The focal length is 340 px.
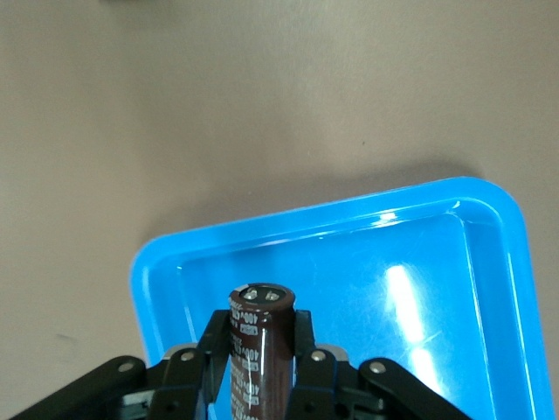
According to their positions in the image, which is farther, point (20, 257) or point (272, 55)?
point (20, 257)

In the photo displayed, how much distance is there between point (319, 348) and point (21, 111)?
0.995ft

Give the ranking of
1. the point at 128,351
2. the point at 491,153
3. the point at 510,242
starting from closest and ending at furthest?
1. the point at 510,242
2. the point at 491,153
3. the point at 128,351

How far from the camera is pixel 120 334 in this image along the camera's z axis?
0.932ft

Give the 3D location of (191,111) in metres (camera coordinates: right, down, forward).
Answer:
(-0.068, -0.077, 0.254)

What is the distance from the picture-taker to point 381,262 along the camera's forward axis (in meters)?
0.244

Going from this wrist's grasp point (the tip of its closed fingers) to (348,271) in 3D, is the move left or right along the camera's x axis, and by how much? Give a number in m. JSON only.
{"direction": "right", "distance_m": 0.058}

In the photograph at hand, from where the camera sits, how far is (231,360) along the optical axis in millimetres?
149

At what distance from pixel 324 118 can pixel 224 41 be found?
0.092 metres

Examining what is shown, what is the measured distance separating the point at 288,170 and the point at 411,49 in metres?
0.117

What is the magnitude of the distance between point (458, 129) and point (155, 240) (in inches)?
8.74

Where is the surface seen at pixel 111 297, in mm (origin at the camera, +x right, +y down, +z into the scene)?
(-143, 70, 281)

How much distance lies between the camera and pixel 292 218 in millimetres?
220

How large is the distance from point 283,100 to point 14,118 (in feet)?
0.733

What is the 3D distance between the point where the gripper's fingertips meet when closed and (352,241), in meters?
0.109

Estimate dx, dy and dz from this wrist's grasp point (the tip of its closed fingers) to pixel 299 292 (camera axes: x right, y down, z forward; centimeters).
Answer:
(2.3, -0.3, 9.0)

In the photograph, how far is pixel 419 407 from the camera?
91 millimetres

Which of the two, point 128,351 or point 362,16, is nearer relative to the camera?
point 362,16

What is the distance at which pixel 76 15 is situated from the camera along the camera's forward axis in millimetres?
259

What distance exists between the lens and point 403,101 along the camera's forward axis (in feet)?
0.760

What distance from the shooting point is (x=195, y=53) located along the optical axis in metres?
0.249

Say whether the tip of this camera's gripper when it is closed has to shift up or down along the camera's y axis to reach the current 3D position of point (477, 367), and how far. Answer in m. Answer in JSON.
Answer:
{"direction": "down", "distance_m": 0.049}

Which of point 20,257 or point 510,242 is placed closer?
point 510,242

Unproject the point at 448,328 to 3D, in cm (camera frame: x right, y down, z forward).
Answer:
(12.0, 8.3, 24.2)

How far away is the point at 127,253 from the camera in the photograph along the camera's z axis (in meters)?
0.275

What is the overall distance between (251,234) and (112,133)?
0.143 metres

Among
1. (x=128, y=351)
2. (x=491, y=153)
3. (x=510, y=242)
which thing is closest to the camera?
(x=510, y=242)
